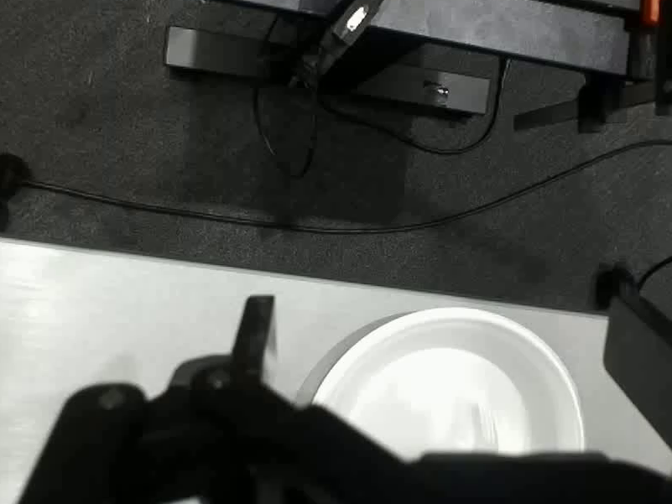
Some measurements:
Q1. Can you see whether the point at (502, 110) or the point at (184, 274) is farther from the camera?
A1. the point at (502, 110)

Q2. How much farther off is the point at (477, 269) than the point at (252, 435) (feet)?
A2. Roughly 4.1 ft.

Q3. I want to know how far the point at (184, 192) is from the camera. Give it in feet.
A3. I'd say 3.9 ft.

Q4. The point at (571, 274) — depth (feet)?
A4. I'd say 4.6 ft.

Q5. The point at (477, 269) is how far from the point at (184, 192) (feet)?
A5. My estimate is 2.1 ft.

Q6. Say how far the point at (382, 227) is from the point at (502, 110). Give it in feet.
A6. About 1.2 ft, straight-line.

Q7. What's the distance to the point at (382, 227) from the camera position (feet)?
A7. The point at (382, 227) sits about 4.2 ft away.

